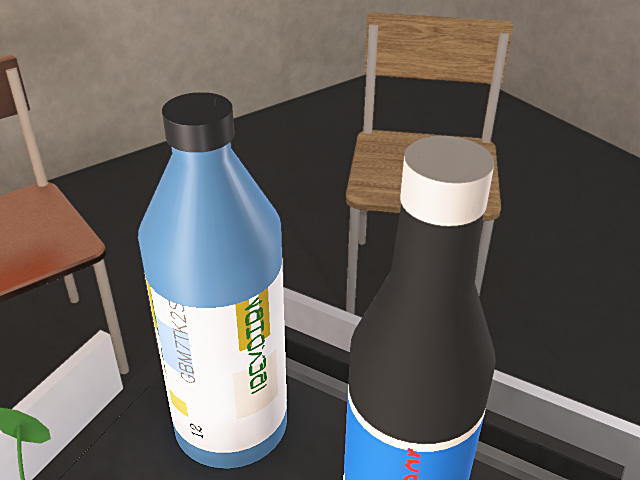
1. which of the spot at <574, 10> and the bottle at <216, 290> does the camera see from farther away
the spot at <574, 10>
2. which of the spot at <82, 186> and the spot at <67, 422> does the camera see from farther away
the spot at <82, 186>
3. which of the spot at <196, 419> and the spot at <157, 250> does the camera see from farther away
the spot at <196, 419>
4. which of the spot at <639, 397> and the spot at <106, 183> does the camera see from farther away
the spot at <106, 183>
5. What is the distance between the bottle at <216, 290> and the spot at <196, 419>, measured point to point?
0.10 metres
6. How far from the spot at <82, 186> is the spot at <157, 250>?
2.73 metres
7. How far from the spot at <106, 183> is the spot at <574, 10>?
2.11 metres
